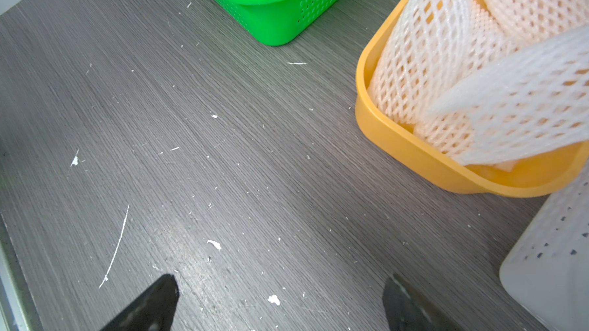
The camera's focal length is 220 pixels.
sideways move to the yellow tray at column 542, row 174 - right: 7.2 inches
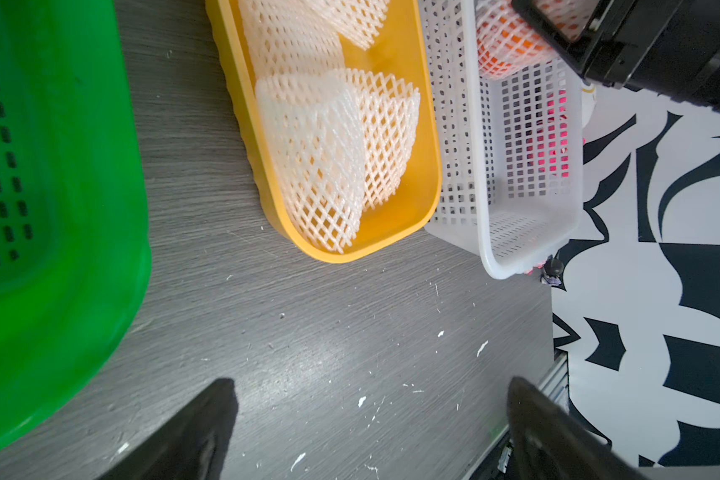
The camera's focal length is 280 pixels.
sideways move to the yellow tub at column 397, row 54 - right: 1.1 inches
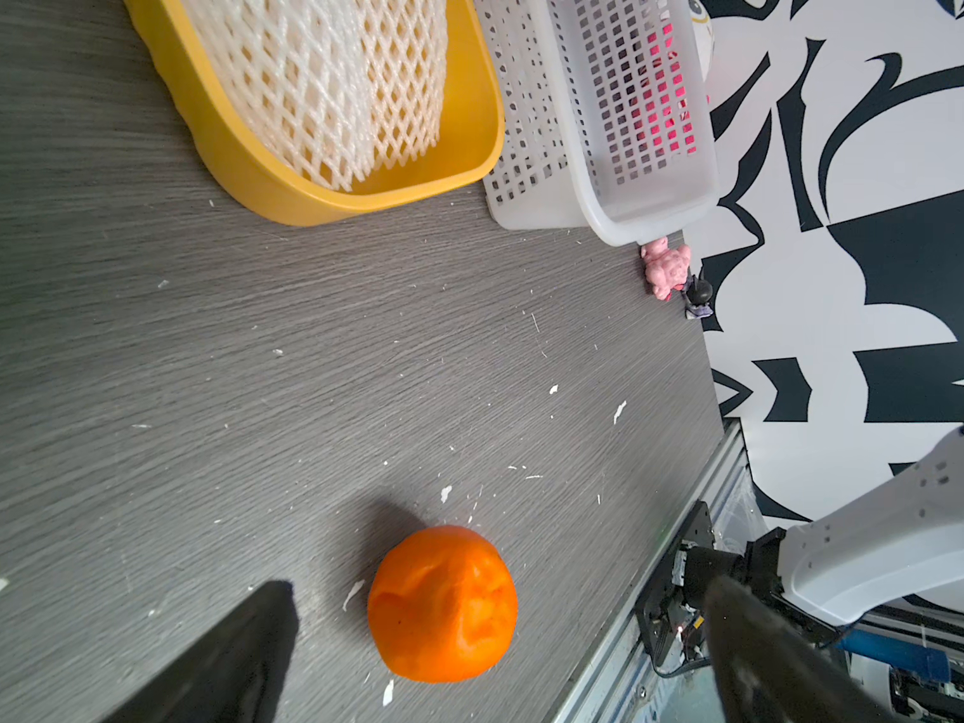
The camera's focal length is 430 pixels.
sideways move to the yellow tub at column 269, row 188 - left: 3.5 inches
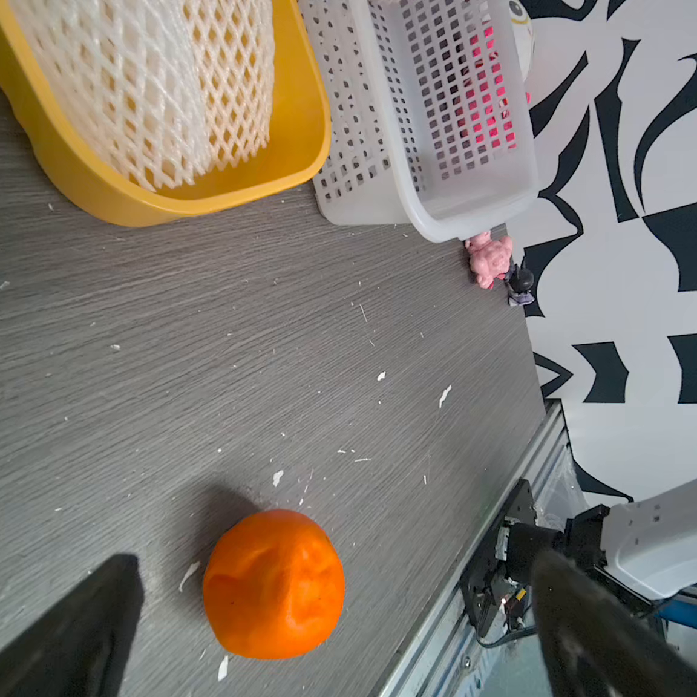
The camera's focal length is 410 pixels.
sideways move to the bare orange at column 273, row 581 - left: 1.0 inches
